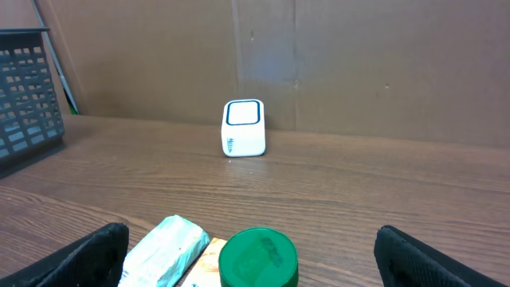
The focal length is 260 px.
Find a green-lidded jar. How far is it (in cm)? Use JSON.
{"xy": [259, 253], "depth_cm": 21.5}
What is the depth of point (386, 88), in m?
0.533
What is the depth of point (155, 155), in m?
0.584
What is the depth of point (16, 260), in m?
0.334
